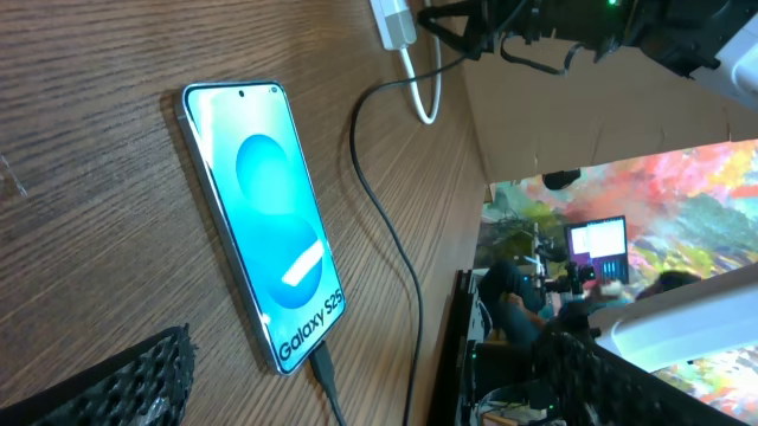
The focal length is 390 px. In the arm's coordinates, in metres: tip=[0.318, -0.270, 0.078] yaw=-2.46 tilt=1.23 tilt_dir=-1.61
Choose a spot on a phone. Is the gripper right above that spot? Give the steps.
Phone: at (235, 114)
Where the gripper would land: (145, 345)
Error right in the picture ≈ 0.016 m
Error up in the picture ≈ 0.104 m
Picture right, in the arm's axes = (cos(yaw), sin(yaw)) = (cos(-2.46), sin(-2.46)) = (-0.777, -0.630)
Picture up, in the arm's axes = (-sin(yaw), cos(yaw)) = (0.630, -0.777)
Move = error right · picture right + error up · picture up = 0.016 · (-0.777, -0.630) + 0.104 · (0.630, -0.777) = (0.053, -0.091) m
Target = tip + move = (0.318, -0.270) + (0.053, -0.091) = (0.371, -0.361) m
Distance to move = √(0.053² + (-0.091)²) = 0.105 m
Lined up (within 0.02 m)? 0.105 ≥ 0.02, so no
